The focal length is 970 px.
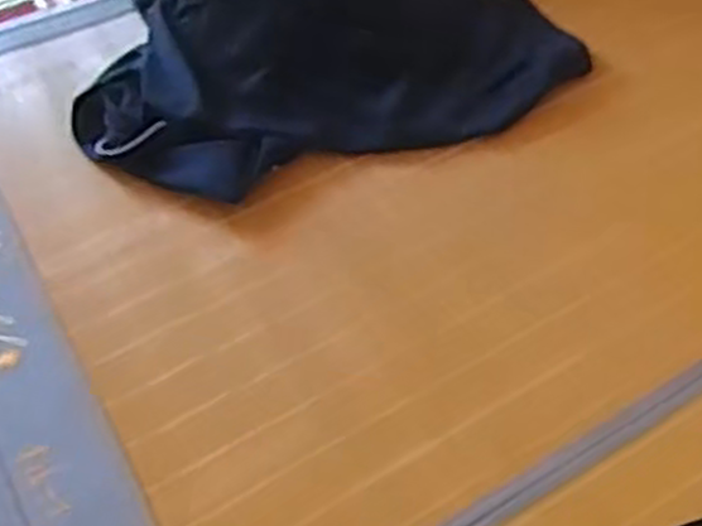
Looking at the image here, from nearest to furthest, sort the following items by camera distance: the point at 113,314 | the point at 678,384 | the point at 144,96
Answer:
the point at 678,384
the point at 113,314
the point at 144,96

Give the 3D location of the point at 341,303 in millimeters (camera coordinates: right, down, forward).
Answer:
(-3, 40, 943)

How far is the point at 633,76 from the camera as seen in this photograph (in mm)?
1096

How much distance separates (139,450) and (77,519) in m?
0.068

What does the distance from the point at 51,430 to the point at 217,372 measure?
5.57 inches

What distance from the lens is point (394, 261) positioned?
963 millimetres

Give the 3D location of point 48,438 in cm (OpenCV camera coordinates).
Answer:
(-24.4, 15.0, 88.0)

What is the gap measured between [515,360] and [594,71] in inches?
15.78

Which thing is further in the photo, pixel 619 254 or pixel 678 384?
pixel 619 254

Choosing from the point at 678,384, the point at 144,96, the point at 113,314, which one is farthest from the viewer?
the point at 144,96

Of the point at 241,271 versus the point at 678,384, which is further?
the point at 241,271

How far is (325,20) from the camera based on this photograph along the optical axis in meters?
1.125

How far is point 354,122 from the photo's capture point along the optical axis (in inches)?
42.40

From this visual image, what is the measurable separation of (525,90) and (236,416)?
0.490m

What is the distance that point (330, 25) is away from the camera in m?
1.122

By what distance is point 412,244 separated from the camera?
972 millimetres

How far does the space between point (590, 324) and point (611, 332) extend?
2.2cm

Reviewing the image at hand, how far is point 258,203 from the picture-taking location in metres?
1.030

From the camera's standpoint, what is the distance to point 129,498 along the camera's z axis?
0.817 m

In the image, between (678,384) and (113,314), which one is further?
(113,314)

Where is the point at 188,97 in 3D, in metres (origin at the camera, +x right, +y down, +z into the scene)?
(-0.161, -0.173, 1.106)

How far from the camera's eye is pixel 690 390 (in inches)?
32.11

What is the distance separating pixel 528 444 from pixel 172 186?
1.536 ft
